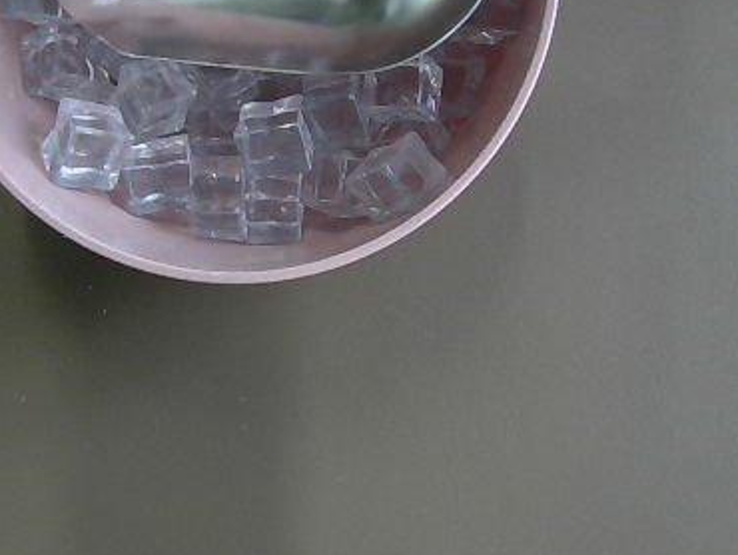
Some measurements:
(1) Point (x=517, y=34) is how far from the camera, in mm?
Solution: Seen from the camera, point (x=517, y=34) lies at a depth of 305 mm.
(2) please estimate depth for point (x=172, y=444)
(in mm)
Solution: The distance from the camera to point (x=172, y=444) comes out to 378 mm.
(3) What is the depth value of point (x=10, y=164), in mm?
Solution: In this image, the depth of point (x=10, y=164) is roughly 293 mm.
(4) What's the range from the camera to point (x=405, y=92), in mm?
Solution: The depth of point (x=405, y=92) is 314 mm.
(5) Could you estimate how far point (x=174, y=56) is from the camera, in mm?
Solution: Point (x=174, y=56) sits 311 mm from the camera.
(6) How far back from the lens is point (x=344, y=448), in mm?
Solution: Point (x=344, y=448) appears at a camera distance of 376 mm.
